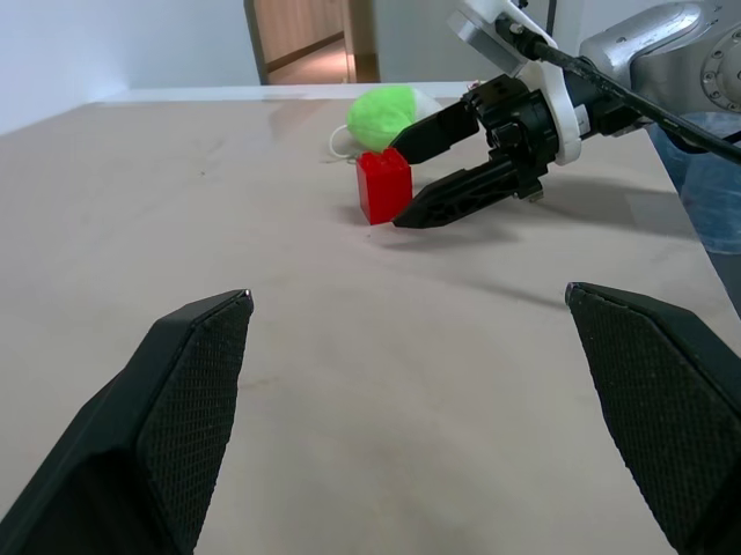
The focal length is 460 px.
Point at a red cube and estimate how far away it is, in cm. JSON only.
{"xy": [384, 174], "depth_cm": 28.1}
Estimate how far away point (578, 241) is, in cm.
26.7
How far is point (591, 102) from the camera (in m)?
0.253
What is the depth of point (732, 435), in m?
0.057
